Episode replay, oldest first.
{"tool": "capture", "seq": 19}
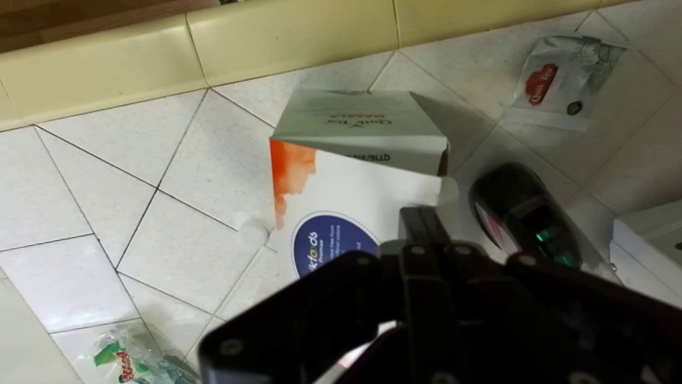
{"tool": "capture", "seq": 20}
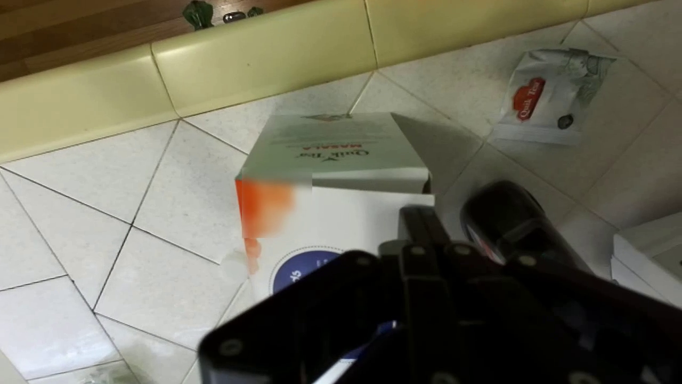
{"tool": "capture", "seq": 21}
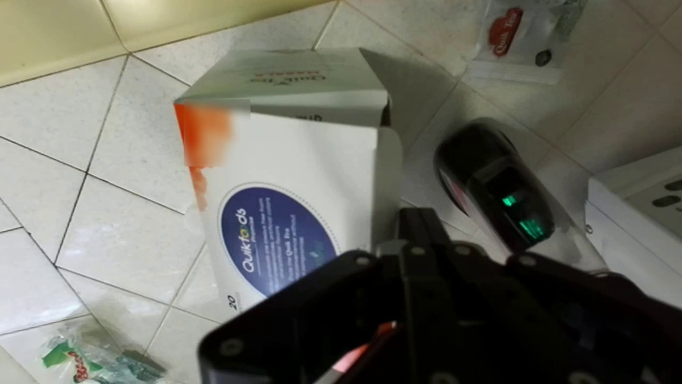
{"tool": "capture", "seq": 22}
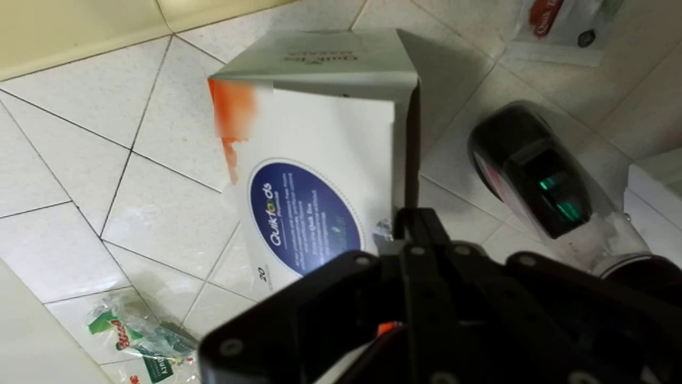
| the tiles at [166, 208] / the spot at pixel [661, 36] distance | 43 centimeters. |
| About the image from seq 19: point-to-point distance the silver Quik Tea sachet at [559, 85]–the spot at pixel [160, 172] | 35 centimeters. |
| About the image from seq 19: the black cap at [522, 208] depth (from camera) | 29 centimeters. |
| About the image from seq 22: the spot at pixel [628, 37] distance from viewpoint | 29 centimeters. |
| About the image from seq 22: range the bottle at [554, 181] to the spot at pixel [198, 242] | 31 centimeters. |
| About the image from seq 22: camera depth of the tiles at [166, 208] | 36 centimeters. |
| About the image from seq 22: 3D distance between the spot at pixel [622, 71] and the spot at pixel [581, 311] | 28 centimeters. |
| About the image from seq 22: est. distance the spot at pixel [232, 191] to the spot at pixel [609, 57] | 33 centimeters. |
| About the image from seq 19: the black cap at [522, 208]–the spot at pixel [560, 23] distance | 15 centimeters. |
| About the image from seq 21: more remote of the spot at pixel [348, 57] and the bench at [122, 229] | The bench at [122, 229]. |
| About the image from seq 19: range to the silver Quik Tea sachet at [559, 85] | 32 centimeters. |
